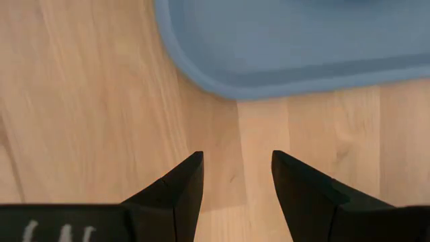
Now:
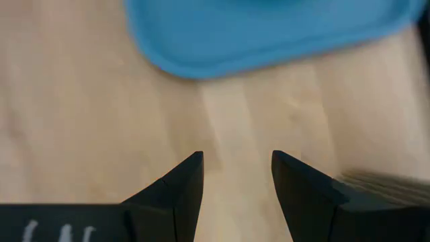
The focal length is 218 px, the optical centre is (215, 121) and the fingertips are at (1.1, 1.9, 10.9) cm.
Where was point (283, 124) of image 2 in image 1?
[328, 160]
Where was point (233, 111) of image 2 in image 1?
[272, 141]
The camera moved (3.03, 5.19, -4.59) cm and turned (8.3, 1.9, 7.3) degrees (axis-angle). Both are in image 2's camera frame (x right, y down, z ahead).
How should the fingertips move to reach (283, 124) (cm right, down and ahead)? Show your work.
Same point in image 1: (328, 160)
Lens distortion: small
With the camera's turn undone = (328, 160) rotated by (-8.3, -1.9, -7.3) degrees = (329, 178)
Disparity in y = 178 − 124 = 54 px
Pixels from centre = 178 − 121 = 57 px
Depth = (focal length × move down − pixels from centre × move ahead) / disparity = (218 × 5.19 − 57 × (-4.59)) / 54 = (1131.42 − (-261.63)) / 54 = 1393.05 / 54 = 25.8 cm
Right of the camera = (x − centre x) × depth / focal length = (283 − 215) × 25.8 / 218 = 8.0 cm
Down from the camera = (y − centre y) × depth / focal length = (124 − 121) × 25.8 / 218 = 0.4 cm
Offset = (right, down, depth) − fingertips = (8.0, 0.4, 25.8) − (1.1, 1.9, 10.9) = (6.9, -1.5, 14.9) cm
Is that point where the fingertips would close? no
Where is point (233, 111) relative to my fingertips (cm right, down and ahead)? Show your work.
Same point in image 1: (272, 141)
Lens distortion: small
With the camera's turn undone = (272, 141) rotated by (-8.3, -1.9, -7.3) degrees = (270, 166)
Disparity in y = 166 − 111 = 55 px
Pixels from centre = 166 − 121 = 45 px
Depth = (focal length × move down − pixels from centre × move ahead) / disparity = (218 × 5.19 − 45 × (-4.59)) / 55 = (1131.42 − (-206.55)) / 55 = 1337.97 / 55 = 24.3 cm
Right of the camera = (x − centre x) × depth / focal length = (233 − 215) × 24.3 / 218 = 2.0 cm
Down from the camera = (y − centre y) × depth / focal length = (111 − 121) × 24.3 / 218 = -1.1 cm
Offset = (right, down, depth) − fingertips = (2.0, -1.1, 24.3) − (1.1, 1.9, 10.9) = (0.9, -3.0, 13.4) cm
Is that point where the fingertips would close? no
